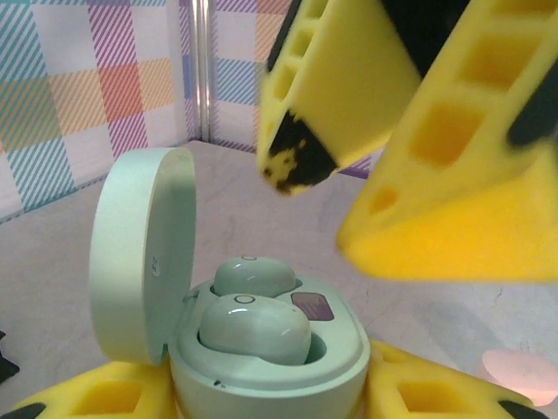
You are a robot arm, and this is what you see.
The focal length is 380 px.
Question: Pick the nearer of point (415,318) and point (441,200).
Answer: point (441,200)

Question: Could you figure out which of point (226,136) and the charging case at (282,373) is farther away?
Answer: point (226,136)

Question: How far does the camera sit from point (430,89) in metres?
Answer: 0.065 m

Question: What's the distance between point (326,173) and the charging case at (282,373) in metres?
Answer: 0.069 m

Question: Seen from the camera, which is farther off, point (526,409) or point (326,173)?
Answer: point (326,173)

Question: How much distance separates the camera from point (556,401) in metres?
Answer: 0.308 m

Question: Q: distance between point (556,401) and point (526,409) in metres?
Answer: 0.334 m

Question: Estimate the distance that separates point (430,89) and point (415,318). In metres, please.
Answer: 0.359 m

